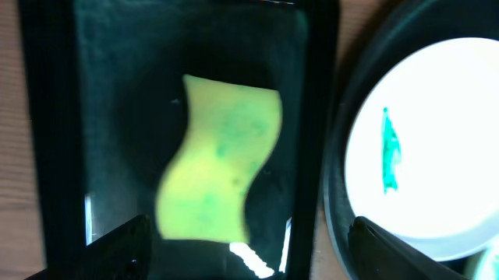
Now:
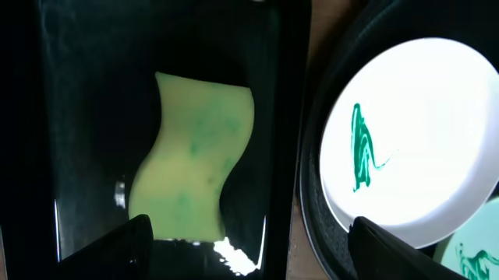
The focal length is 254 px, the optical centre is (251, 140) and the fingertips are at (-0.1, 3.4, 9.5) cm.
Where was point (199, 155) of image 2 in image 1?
[225, 156]
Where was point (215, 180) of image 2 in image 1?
[240, 181]
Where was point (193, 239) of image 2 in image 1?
[217, 240]
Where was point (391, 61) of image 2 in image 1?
[422, 63]
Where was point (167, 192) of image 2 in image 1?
[192, 192]
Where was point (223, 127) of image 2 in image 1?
[249, 129]
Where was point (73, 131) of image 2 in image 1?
[106, 133]
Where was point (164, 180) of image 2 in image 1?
[189, 180]
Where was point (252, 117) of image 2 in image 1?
[279, 120]
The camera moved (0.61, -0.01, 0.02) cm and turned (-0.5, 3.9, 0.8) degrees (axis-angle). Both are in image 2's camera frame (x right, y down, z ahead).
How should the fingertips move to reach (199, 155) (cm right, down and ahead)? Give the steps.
Match in image 1: (225, 156)
Lens distortion: small
Without the rotation = (225, 156) rotated by (0.5, -3.9, -0.8) degrees = (208, 154)
Shift in x = 208 - 199 = 9 px, too small to triangulate
Depth: about 17.6 cm
Right of the camera = (x - centre x) * depth / focal length = (199 - 251) * 17.6 / 254 = -3.6 cm
Down from the camera = (y - centre y) * depth / focal length = (155 - 140) * 17.6 / 254 = 1.0 cm
Offset = (right, down, depth) - fingertips = (-3.6, 1.0, 17.6) - (-0.1, 3.4, 9.5) = (-3.5, -2.4, 8.1) cm
Between the fingers? no
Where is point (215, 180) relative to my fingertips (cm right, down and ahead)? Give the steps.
Match in image 1: (240, 181)
Lens distortion: small
Without the rotation = (240, 181) rotated by (0.5, -3.9, -0.8) degrees = (223, 179)
Shift in x = 223 - 215 = 8 px, too small to triangulate
Depth: about 18.0 cm
Right of the camera = (x - centre x) * depth / focal length = (215 - 251) * 18.0 / 254 = -2.6 cm
Down from the camera = (y - centre y) * depth / focal length = (180 - 140) * 18.0 / 254 = 2.8 cm
Offset = (right, down, depth) - fingertips = (-2.6, 2.8, 18.0) - (-0.1, 3.4, 9.5) = (-2.5, -0.6, 8.5) cm
Between the fingers? no
